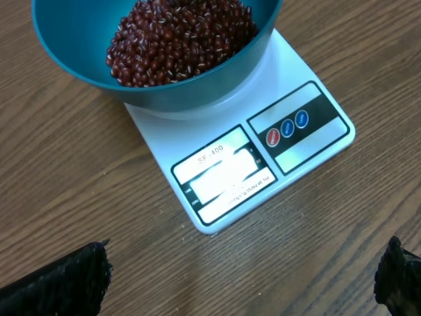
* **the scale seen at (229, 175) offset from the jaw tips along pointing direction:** 13 centimetres
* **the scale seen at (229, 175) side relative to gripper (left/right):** left
